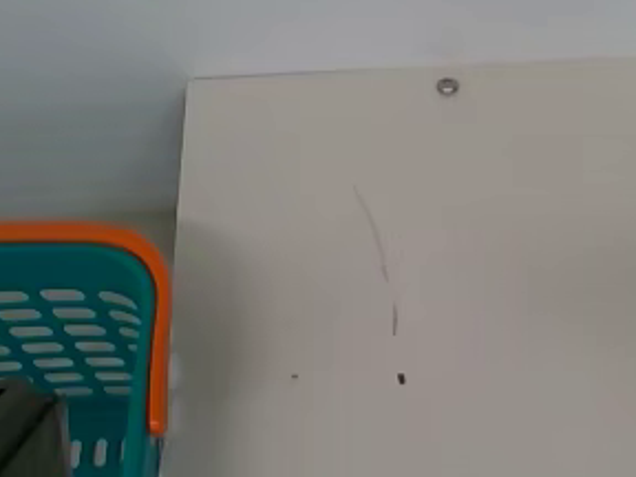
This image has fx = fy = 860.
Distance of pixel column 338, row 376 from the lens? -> That's 46.9 centimeters.
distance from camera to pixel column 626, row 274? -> 48.3 centimeters from the camera.
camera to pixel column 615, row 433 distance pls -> 43.3 centimeters or so.
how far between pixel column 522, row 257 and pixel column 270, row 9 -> Straight line: 21.4 centimeters.
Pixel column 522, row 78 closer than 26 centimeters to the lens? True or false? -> false
